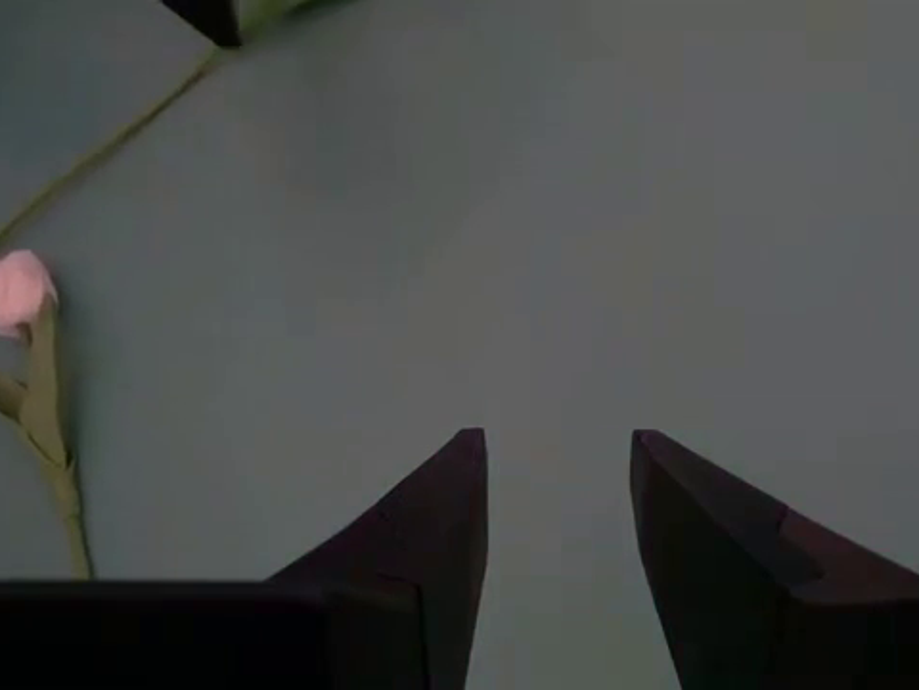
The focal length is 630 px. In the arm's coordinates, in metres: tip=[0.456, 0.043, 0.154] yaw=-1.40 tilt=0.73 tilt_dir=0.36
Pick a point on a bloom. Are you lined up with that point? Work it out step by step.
Bloom: at (12, 288)
Going straight down, the gripper lands at: (593, 525)
Offset right in the picture: about -0.272 m
Offset up in the picture: about 0.109 m
Picture right, in the arm's axes = (cos(yaw), sin(yaw)) = (cos(-1.40), sin(-1.40)) = (0.170, -0.985)
Picture up, in the arm's axes = (-sin(yaw), cos(yaw)) = (0.985, 0.170)
Move = offset right * picture right + offset up * picture up = -0.272 * (0.170, -0.985) + 0.109 * (0.985, 0.170) = (0.061, 0.286) m
Target = tip + move = (0.456, 0.043) + (0.061, 0.286) = (0.517, 0.329) m
Distance to move = sqrt(0.061^2 + 0.286^2) = 0.292 m
Lined up (within 0.02 m)? 0.292 >= 0.02, so no
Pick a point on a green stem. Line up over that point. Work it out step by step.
Green stem: at (127, 133)
Going straight down, the gripper lands at: (593, 525)
Offset right in the picture: about -0.248 m
Offset up in the picture: about 0.210 m
Picture right, in the arm's axes = (cos(yaw), sin(yaw)) = (cos(-1.40), sin(-1.40)) = (0.170, -0.985)
Picture up, in the arm's axes = (-sin(yaw), cos(yaw)) = (0.985, 0.170)
Move = offset right * picture right + offset up * picture up = -0.248 * (0.170, -0.985) + 0.210 * (0.985, 0.170) = (0.165, 0.280) m
Target = tip + move = (0.456, 0.043) + (0.165, 0.280) = (0.621, 0.323) m
Distance to move = sqrt(0.165^2 + 0.280^2) = 0.325 m
Already lined up (within 0.02 m)? 0.325 >= 0.02, so no
